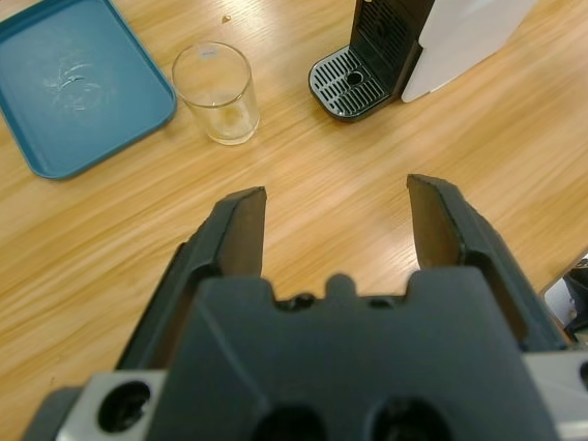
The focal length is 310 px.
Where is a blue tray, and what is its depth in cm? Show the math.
Position in the image: (64, 78)
Edges: (4, 117), (140, 42)
Size in pixels = √((140 - 4)² + (117 - 42)²) = 155 px
Actual size ≈ 17.4 cm
Distance from the camera = focal length · actual size / size in pixels = 310 · 17.4 / 155 = 34.8 cm
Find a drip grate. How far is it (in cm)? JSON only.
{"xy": [350, 85], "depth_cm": 36.3}
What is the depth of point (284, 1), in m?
0.412
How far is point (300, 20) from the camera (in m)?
0.407
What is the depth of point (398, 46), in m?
0.302
